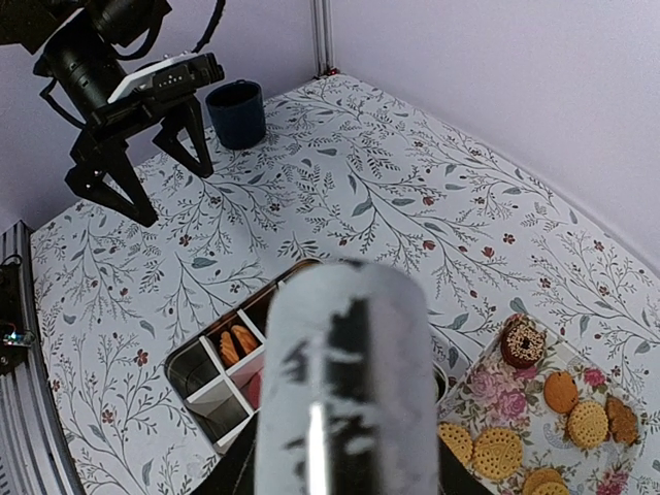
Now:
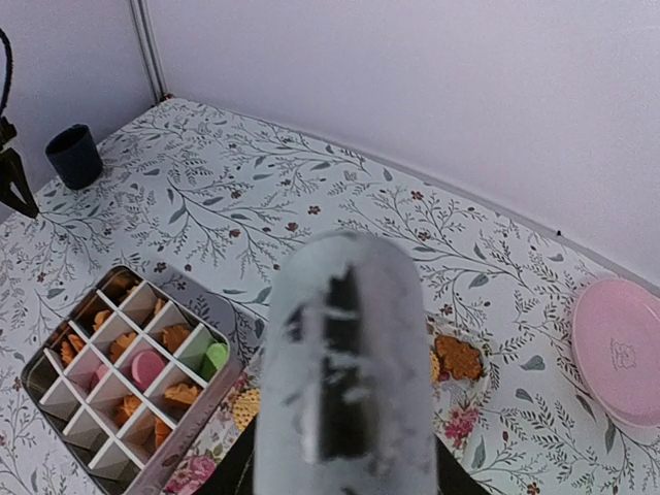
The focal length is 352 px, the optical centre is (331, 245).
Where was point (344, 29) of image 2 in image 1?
[565, 57]
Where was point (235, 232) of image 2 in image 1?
[430, 244]
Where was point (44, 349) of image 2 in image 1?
[201, 336]
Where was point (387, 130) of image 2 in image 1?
[579, 170]
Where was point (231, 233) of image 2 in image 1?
[425, 244]
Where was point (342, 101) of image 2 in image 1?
[542, 128]
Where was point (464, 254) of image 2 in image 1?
[634, 317]
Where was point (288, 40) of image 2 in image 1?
[498, 50]
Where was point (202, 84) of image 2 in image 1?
[381, 67]
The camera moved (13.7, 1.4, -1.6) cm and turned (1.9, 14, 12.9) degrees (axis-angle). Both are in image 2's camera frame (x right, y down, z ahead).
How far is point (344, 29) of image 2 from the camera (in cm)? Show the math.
In image 1: (565, 57)
Lens distortion: too large to triangulate
Depth ≈ 43.0 cm
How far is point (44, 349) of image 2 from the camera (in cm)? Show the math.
In image 1: (201, 336)
Lens distortion: too large to triangulate
Depth ≈ 26.9 cm
